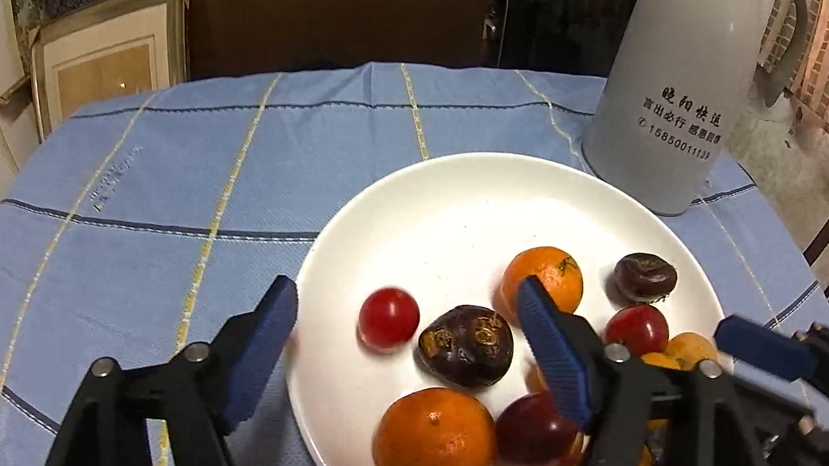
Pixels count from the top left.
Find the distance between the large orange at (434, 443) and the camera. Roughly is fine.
It's roughly 10 cm from the lens.
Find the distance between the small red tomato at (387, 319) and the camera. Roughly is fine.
It's roughly 15 cm from the lens.
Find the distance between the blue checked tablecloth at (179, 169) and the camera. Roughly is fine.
It's roughly 26 cm from the lens.
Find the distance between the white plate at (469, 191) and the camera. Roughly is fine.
It's roughly 24 cm from the lens.
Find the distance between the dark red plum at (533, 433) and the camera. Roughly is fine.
It's roughly 10 cm from the lens.
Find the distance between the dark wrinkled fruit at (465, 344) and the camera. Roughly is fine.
It's roughly 15 cm from the lens.
